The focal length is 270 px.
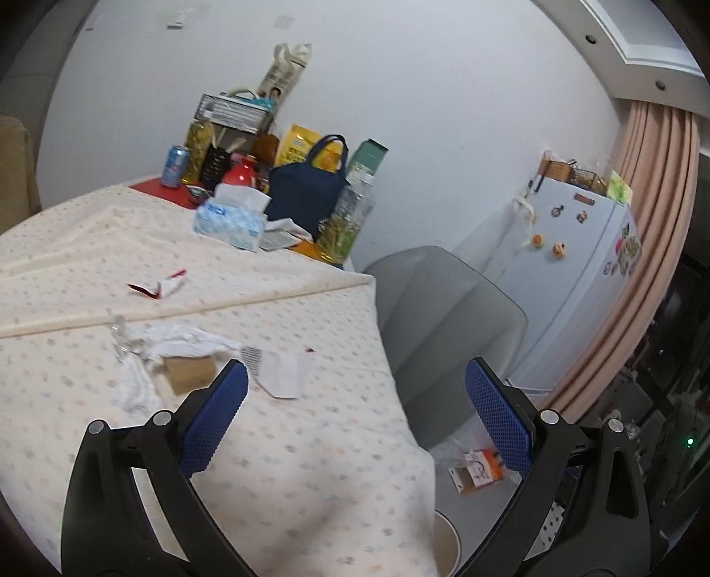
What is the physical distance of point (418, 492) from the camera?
0.720 ft

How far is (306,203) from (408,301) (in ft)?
1.22

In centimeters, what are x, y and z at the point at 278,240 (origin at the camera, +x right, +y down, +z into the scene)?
(-17.8, -10.2, 61.2)

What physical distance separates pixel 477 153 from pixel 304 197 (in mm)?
816

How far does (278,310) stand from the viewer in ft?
1.29

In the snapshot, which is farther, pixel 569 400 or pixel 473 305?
pixel 569 400

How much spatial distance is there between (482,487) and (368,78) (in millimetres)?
1880

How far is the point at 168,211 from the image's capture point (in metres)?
0.45

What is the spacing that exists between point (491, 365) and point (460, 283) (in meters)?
0.25

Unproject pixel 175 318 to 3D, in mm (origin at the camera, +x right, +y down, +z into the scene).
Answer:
(-208, 40, 267)

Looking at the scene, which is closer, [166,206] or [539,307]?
[166,206]

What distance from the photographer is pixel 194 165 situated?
2.170 feet

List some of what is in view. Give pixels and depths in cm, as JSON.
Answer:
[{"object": "white paper scrap", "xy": [284, 375], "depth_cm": 25.4}, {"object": "counter", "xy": [311, 480], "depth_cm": 19.0}]

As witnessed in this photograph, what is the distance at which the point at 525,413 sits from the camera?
0.07 m

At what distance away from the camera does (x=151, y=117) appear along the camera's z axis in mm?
713

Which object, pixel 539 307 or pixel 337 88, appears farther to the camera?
pixel 539 307

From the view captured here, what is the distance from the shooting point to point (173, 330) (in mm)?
225

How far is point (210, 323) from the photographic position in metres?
0.29
